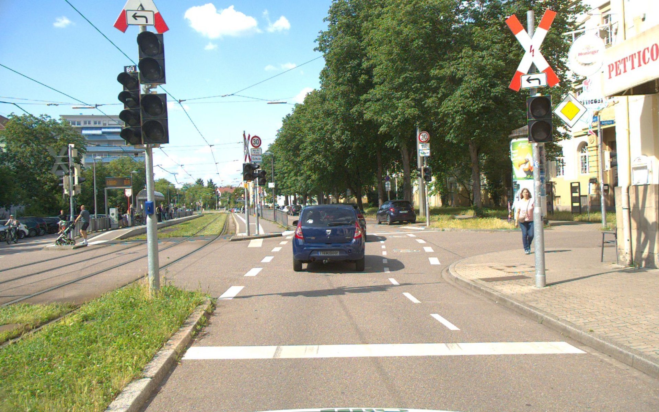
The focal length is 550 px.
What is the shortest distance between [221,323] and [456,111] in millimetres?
22371

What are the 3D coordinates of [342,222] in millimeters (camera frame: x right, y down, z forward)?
(169, 431, 12790)

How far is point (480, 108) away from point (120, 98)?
20.9 metres

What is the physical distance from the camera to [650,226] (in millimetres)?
10471

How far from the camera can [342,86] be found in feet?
131

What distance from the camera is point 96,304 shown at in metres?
8.38

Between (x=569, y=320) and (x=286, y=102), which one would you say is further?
(x=286, y=102)

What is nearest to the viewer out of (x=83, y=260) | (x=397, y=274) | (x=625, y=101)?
(x=625, y=101)

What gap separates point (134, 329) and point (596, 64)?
33.9 feet

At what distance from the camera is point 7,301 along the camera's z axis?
9.65 meters

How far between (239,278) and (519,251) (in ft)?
26.8

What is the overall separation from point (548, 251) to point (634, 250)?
416 cm

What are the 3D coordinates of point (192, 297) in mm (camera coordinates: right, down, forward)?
(-2228, 1417, 8669)

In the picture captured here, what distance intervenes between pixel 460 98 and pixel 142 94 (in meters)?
20.8

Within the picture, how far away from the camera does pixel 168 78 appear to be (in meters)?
8.61

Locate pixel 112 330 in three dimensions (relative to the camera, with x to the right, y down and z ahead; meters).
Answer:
(-2.57, 1.41, 6.38)

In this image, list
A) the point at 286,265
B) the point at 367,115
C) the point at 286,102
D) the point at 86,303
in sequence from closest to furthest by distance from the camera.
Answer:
the point at 86,303, the point at 286,265, the point at 367,115, the point at 286,102

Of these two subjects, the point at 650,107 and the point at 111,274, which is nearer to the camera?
the point at 650,107

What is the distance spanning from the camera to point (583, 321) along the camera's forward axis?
22.4ft

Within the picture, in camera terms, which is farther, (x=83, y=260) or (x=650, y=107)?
(x=83, y=260)

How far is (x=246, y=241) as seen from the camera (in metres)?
23.4

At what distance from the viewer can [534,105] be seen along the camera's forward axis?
1191 inches

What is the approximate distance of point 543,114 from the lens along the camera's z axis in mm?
28716
